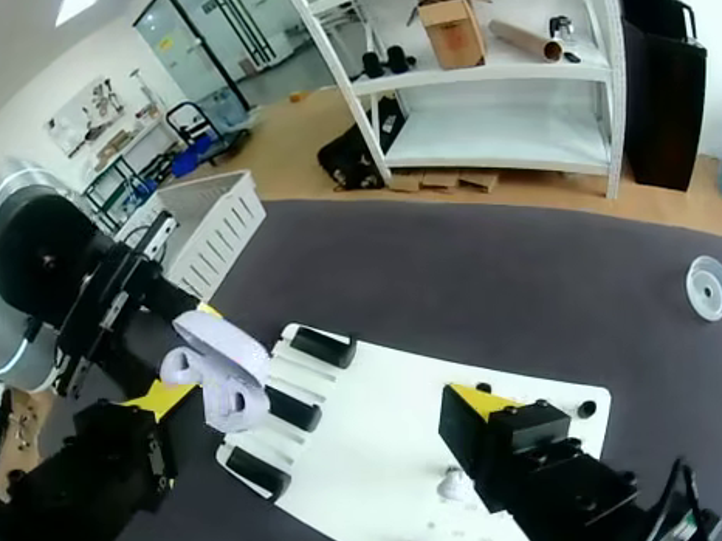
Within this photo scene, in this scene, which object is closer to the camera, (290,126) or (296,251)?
(296,251)

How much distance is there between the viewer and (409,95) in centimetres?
172.1

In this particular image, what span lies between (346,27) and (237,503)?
3.21 metres

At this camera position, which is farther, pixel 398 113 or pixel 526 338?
pixel 398 113

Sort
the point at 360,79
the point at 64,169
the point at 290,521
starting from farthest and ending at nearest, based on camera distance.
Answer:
the point at 64,169, the point at 360,79, the point at 290,521

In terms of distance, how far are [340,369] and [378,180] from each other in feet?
5.00

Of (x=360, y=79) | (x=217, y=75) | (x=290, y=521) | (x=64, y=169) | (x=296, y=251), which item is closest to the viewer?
(x=290, y=521)

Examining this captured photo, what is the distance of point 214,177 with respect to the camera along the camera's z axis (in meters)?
0.47

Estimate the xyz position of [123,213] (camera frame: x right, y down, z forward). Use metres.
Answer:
(-2.585, -0.648, 2.867)

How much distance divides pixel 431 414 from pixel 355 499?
85mm

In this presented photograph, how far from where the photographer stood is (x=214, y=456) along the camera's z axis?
0.26m

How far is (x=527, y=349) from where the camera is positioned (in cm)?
22.7

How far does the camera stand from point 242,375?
0.12m

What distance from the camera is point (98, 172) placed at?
2661 mm

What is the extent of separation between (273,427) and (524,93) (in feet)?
5.95

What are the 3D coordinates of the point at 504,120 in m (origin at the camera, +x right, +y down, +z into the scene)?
(0.740, -0.757, 1.426)

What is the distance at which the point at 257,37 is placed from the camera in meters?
2.79

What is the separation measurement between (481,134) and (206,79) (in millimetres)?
3455

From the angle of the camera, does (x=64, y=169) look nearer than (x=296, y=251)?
No

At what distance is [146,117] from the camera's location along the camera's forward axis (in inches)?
119.31

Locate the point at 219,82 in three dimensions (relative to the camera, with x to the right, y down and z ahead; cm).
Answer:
(-165.9, -229.1, 322.2)

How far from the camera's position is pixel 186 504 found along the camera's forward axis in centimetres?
22.8

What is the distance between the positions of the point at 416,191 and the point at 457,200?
23.1 centimetres
